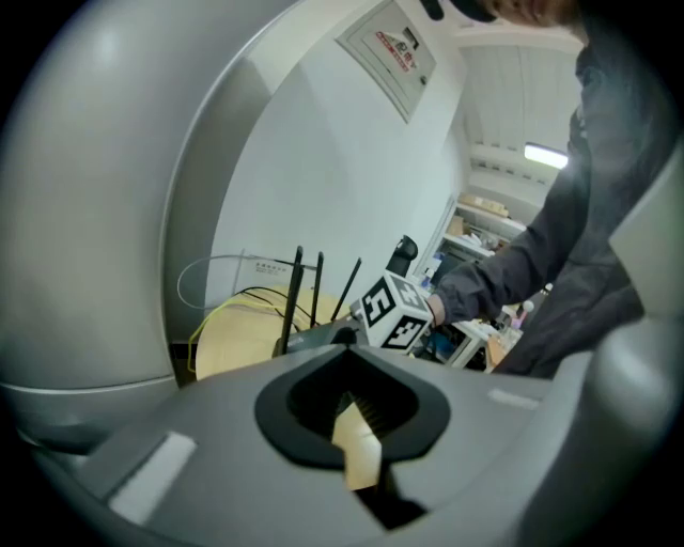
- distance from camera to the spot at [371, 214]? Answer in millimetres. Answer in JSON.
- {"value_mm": 679}
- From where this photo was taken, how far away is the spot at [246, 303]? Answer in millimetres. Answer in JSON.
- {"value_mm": 371}
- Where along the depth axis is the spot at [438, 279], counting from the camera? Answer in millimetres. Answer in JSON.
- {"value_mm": 1453}
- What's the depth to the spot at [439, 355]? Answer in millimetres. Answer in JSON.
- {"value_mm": 1635}
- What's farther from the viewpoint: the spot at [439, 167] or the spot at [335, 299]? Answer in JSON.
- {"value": "spot at [439, 167]"}
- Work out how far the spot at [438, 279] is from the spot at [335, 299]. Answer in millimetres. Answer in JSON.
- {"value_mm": 1261}
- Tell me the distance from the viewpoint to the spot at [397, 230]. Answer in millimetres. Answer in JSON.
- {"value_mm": 850}
